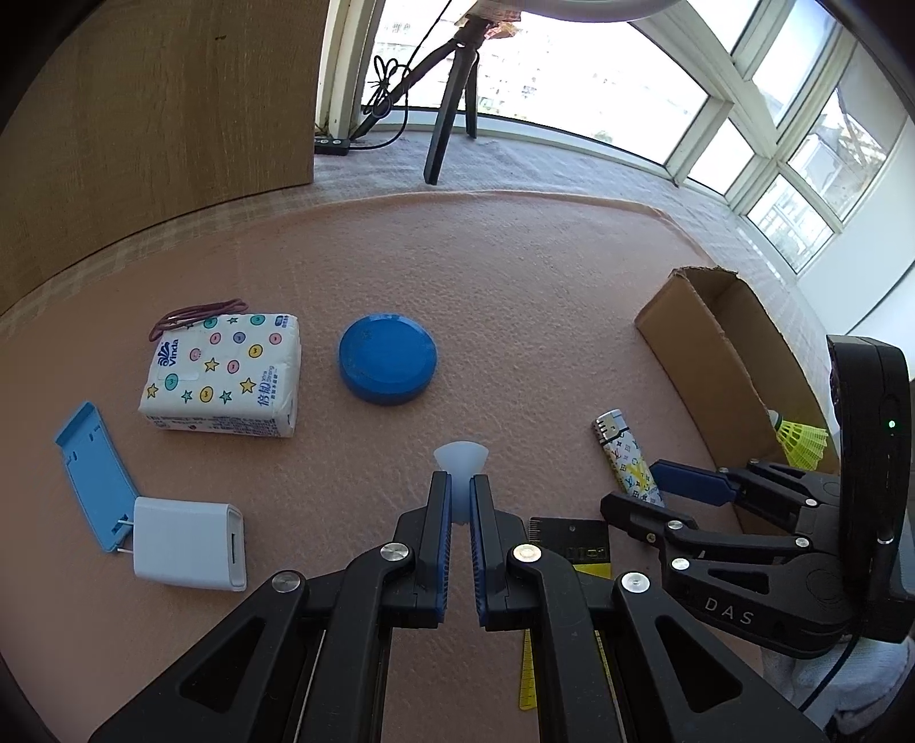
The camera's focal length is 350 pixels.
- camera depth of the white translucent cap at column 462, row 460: 126 mm
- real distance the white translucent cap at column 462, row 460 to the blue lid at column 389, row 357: 70 mm
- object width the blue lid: 49 mm
